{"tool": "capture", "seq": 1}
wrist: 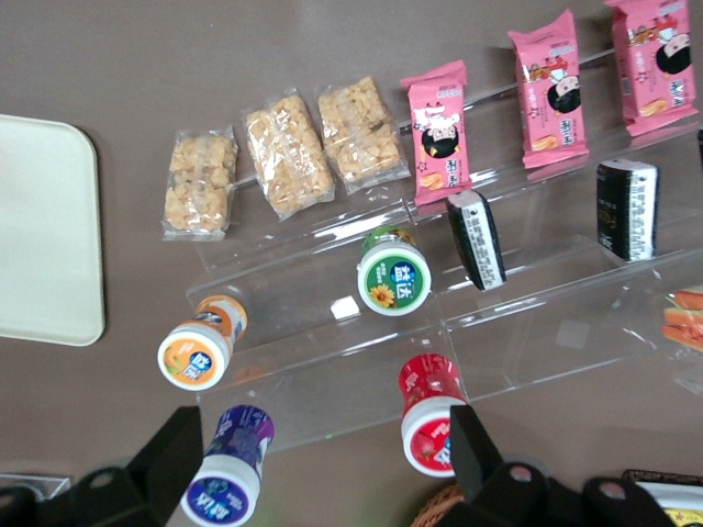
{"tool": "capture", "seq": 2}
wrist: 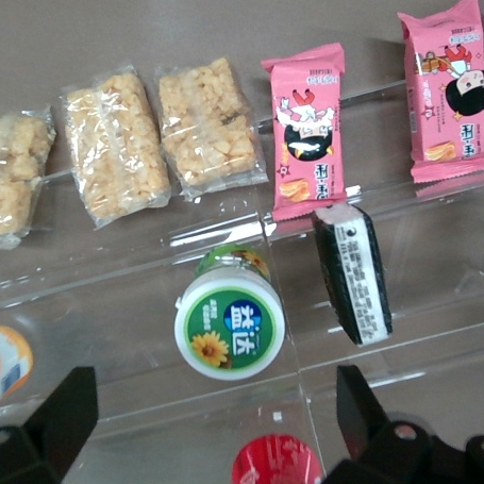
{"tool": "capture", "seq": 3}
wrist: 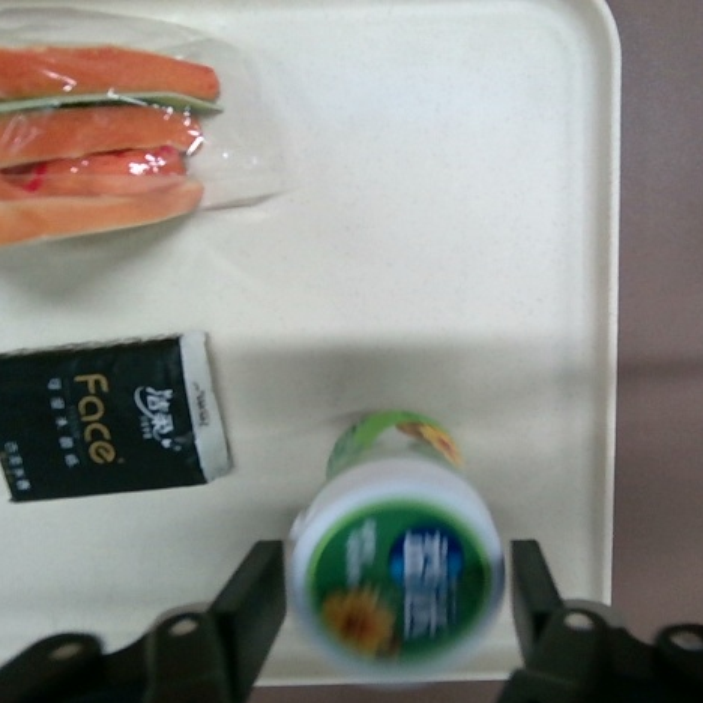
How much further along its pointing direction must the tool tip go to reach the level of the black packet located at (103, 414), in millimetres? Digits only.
45
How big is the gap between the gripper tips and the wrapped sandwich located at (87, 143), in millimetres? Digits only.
146
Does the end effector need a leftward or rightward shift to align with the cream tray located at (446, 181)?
right
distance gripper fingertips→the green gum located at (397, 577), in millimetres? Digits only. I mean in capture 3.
17
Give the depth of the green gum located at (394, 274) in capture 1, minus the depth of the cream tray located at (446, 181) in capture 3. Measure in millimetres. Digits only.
104
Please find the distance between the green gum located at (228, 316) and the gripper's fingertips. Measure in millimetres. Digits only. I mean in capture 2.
48
